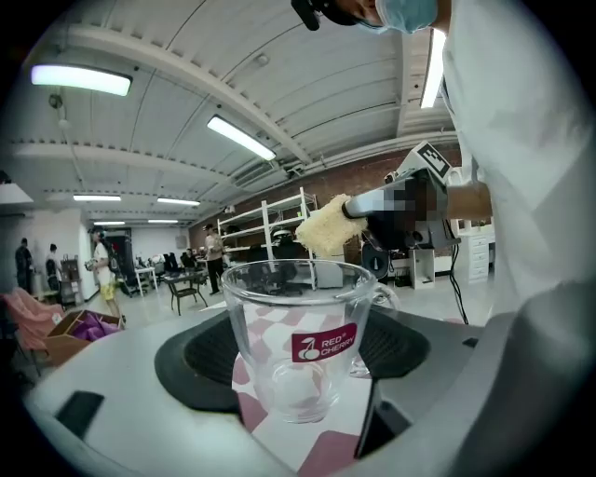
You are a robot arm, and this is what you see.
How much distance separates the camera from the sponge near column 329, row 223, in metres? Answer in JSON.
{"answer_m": 0.17}
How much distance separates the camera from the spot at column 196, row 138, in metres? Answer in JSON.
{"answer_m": 1.76}
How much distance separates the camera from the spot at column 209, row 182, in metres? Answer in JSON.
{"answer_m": 3.37}
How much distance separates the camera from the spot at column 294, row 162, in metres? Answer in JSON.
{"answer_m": 2.97}
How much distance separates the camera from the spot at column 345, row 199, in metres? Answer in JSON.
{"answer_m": 0.18}
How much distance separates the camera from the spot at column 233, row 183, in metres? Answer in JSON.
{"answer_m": 3.35}
